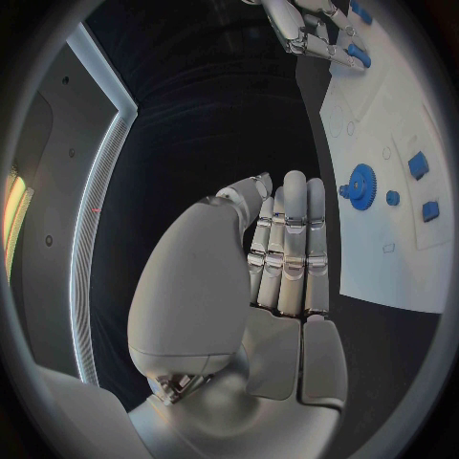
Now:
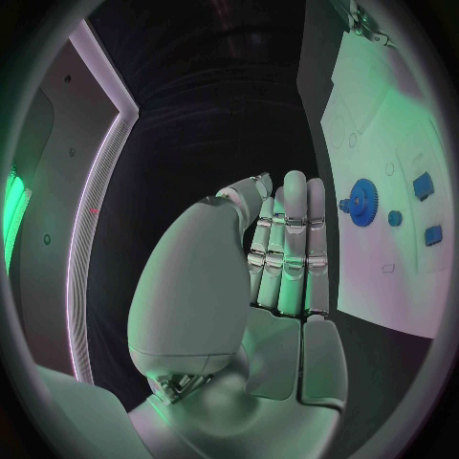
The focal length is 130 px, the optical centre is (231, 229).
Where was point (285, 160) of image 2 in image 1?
[285, 151]
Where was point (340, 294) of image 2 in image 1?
[343, 278]
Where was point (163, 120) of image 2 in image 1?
[163, 116]
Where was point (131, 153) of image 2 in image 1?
[131, 151]
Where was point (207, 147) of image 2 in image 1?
[207, 142]
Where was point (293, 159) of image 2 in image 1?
[292, 150]
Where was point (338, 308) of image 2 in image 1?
[341, 292]
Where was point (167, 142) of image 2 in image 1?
[167, 138]
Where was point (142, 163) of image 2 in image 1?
[142, 160]
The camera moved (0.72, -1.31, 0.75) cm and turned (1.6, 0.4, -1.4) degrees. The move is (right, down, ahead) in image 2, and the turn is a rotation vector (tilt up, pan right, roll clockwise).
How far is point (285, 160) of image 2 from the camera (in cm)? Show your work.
Same point in image 1: (285, 151)
Lens distortion: too large to triangulate
Depth ≈ 64.6 cm
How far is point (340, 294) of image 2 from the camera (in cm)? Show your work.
Same point in image 1: (343, 278)
Lens distortion: too large to triangulate
Depth ≈ 19.1 cm
